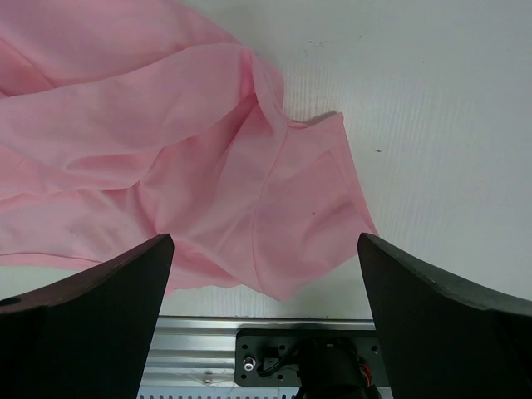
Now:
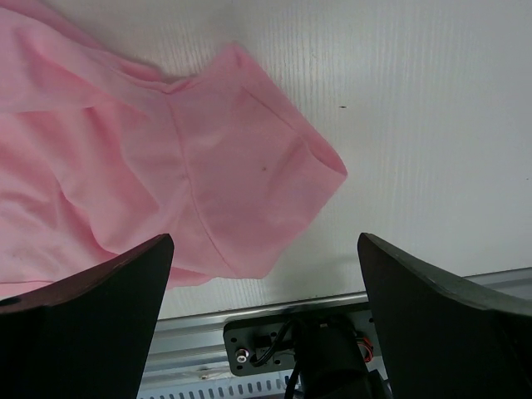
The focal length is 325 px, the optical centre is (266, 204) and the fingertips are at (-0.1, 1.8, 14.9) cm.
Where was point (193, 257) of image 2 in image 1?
[234, 261]
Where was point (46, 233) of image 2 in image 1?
[112, 213]
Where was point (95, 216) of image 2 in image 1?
[164, 204]
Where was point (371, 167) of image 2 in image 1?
[393, 205]
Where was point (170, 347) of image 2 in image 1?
[184, 345]
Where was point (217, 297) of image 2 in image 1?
[238, 303]
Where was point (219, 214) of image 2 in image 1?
[267, 234]
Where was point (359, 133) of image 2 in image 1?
[388, 175]
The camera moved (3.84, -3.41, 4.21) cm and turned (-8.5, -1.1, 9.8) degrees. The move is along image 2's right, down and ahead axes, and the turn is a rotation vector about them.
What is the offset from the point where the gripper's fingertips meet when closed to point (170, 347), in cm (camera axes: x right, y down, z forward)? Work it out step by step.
In image 1: (184, 345)
Lens distortion: small
With the camera's turn undone = (184, 345) rotated by (8.5, 1.1, -9.8) degrees = (214, 301)
Parallax in y = 301 - 347 = -46 px
Pixels from centre = 301 - 204 = 97 px
Depth = (focal length · move down - pixels from centre · move ahead) / parallax = (325 · (-3.41) - 97 · 4.21) / (-46) = (-1108.25 - 408.37) / (-46) = -1516.62 / (-46) = 33.0 cm
Right of the camera = (x - centre x) · depth / focal length = (170 - 266) · 33.0 / 325 = -9.7 cm
Down from the camera = (y - centre y) · depth / focal length = (347 - 204) · 33.0 / 325 = 14.5 cm
Offset = (right, down, depth) - fingertips = (-9.7, 14.5, 33.0) - (-0.1, 1.8, 14.9) = (-9.6, 12.7, 18.1) cm
Between the fingers? no
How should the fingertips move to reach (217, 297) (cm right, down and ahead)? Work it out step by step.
In image 1: (238, 303)
Lens distortion: small
With the camera's turn undone = (238, 303) rotated by (8.5, 1.1, -9.8) degrees = (258, 255)
Parallax in y = 255 - 297 = -42 px
Pixels from centre = 255 - 204 = 51 px
Depth = (focal length · move down - pixels from centre · move ahead) / parallax = (325 · (-3.41) - 51 · 4.21) / (-42) = (-1108.25 - 214.71) / (-42) = -1322.96 / (-42) = 31.5 cm
Right of the camera = (x - centre x) · depth / focal length = (217 - 266) · 31.5 / 325 = -4.7 cm
Down from the camera = (y - centre y) · depth / focal length = (297 - 204) · 31.5 / 325 = 9.0 cm
Offset = (right, down, depth) - fingertips = (-4.7, 9.0, 31.5) - (-0.1, 1.8, 14.9) = (-4.6, 7.2, 16.6) cm
Between the fingers? no
